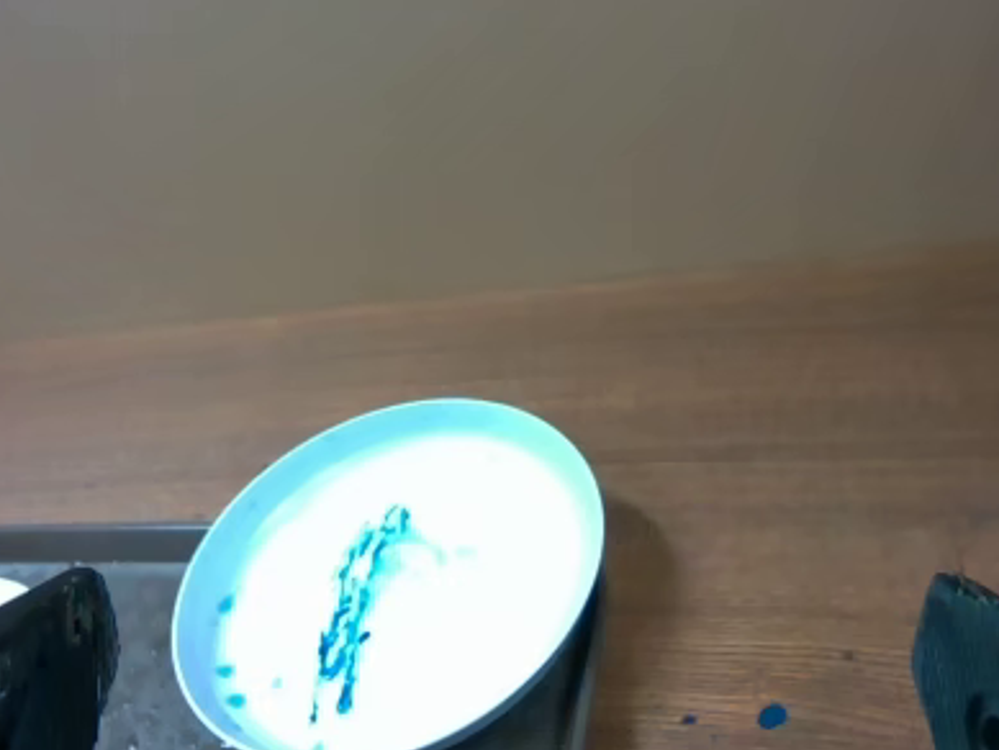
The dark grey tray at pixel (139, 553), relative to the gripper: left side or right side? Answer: left
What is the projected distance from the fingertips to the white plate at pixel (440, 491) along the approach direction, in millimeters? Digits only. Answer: 250
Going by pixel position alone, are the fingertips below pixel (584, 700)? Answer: No.
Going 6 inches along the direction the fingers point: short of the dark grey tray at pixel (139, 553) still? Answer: Yes.
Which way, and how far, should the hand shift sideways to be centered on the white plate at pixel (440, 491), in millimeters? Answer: 38 to the left
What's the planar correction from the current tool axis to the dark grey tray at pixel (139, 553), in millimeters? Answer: 196 to the left, then 223 down
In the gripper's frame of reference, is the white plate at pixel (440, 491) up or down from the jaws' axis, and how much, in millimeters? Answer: 173 down
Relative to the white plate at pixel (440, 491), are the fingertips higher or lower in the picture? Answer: Lower.
